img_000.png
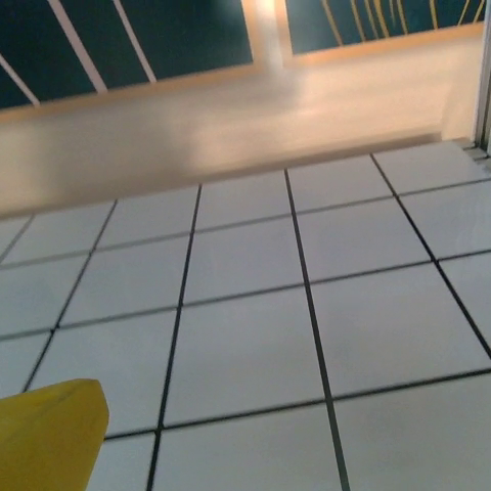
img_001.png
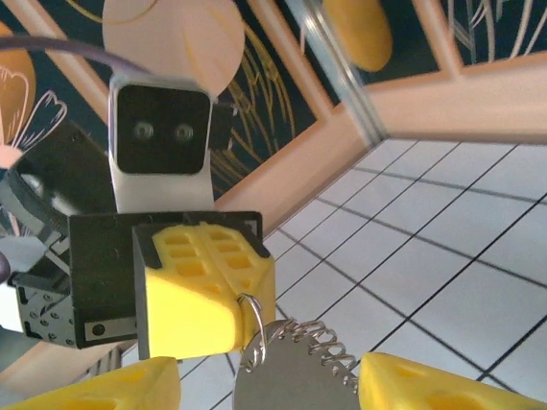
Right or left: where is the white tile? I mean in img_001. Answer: right
